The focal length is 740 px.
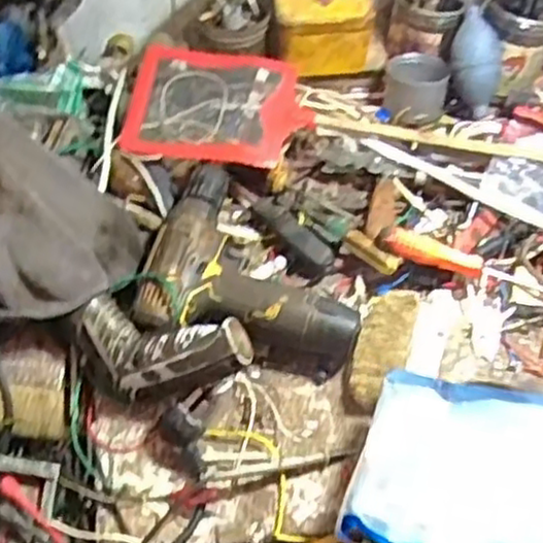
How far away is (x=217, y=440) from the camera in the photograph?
2.015 ft

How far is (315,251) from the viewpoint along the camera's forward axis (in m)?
0.709

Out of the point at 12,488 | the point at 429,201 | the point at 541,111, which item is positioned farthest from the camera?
the point at 541,111

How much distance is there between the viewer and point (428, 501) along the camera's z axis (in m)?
0.510

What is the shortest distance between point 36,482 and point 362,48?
1.939 feet

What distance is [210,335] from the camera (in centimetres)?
59.7

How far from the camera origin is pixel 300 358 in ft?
2.175

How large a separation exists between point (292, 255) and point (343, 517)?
29.2 cm

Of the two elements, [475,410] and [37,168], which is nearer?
[475,410]

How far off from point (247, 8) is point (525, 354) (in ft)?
1.657

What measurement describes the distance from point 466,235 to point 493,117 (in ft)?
0.606

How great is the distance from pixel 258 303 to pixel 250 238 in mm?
117

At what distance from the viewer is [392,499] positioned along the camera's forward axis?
1.683 feet

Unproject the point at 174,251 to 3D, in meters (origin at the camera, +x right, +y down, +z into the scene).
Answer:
(-0.083, -0.015, 0.646)

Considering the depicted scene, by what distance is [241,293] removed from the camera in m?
0.655

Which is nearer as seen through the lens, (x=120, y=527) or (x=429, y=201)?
(x=120, y=527)

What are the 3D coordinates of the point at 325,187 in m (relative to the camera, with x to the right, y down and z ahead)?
(0.057, -0.087, 0.796)

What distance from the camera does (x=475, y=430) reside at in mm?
547

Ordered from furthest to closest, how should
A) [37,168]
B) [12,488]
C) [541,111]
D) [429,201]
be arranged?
[541,111], [429,201], [37,168], [12,488]

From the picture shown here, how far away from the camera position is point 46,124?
74.4cm

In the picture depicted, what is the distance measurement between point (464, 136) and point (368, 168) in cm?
11.7

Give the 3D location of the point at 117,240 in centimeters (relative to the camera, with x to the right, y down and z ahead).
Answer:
(-13.9, -2.6, 68.0)

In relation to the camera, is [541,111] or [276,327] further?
[541,111]
